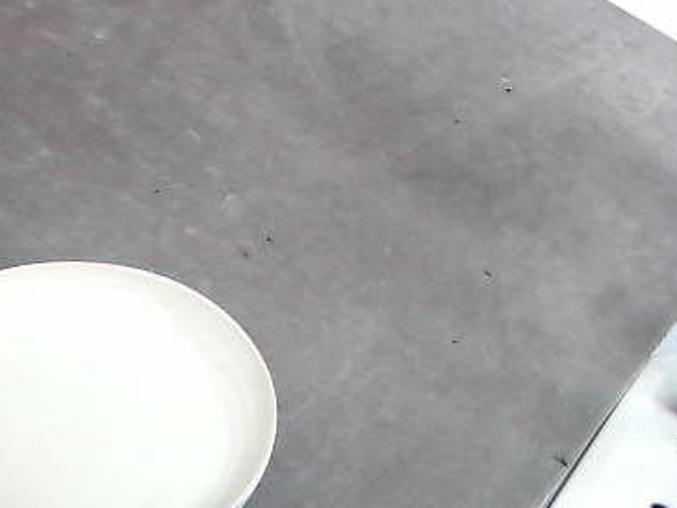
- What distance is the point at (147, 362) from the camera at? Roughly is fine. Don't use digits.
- four hundred ninety-two millimetres
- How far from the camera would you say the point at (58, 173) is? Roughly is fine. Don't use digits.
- five hundred ninety-four millimetres
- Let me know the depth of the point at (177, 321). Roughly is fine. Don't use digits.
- five hundred fourteen millimetres
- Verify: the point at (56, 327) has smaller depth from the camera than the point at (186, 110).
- yes
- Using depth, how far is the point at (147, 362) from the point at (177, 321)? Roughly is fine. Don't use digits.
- thirty-four millimetres
